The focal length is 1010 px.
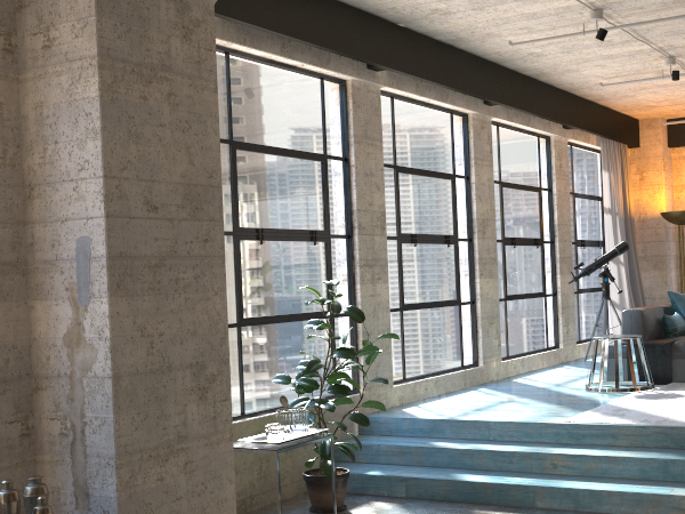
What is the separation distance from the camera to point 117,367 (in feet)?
16.8

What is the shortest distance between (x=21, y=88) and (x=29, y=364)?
4.76 ft

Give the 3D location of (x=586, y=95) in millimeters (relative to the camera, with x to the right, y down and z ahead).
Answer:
(2957, -1960, 12182)

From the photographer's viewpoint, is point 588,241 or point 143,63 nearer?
point 143,63

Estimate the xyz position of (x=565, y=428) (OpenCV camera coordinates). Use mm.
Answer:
(1584, 1220, 7082)

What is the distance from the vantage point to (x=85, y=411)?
520 centimetres

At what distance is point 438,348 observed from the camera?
9410mm

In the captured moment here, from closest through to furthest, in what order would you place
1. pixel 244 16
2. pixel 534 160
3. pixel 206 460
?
pixel 206 460 → pixel 244 16 → pixel 534 160

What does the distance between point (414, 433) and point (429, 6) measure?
11.0 feet

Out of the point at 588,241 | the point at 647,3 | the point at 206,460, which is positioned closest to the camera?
the point at 206,460

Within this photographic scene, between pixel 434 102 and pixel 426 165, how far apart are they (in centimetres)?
59

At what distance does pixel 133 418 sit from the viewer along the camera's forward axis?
5.20m

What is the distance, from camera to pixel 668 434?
21.9 feet

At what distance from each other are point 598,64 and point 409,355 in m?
3.82

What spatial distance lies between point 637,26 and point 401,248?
2857 millimetres

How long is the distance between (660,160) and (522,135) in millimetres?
3676

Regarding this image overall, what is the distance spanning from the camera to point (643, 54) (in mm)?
9969

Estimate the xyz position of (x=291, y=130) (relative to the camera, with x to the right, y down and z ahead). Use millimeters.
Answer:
(-375, -939, 7609)

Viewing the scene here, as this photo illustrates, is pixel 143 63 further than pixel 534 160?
No

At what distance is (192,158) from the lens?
5691 millimetres

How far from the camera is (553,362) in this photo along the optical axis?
38.1 feet

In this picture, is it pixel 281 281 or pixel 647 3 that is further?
pixel 647 3

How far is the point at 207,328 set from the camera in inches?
225
